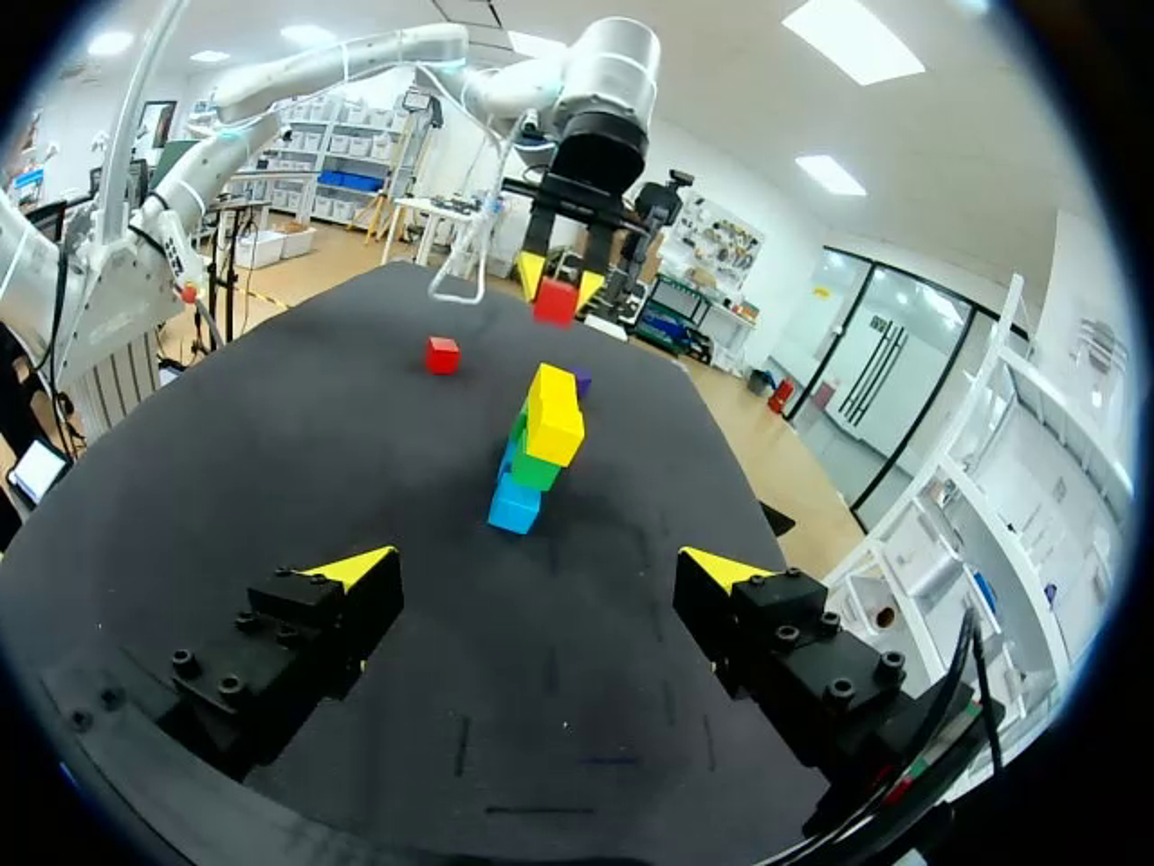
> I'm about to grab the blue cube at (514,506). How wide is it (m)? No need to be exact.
A gripper closing on the blue cube at (514,506) needs an opening of about 0.03 m.
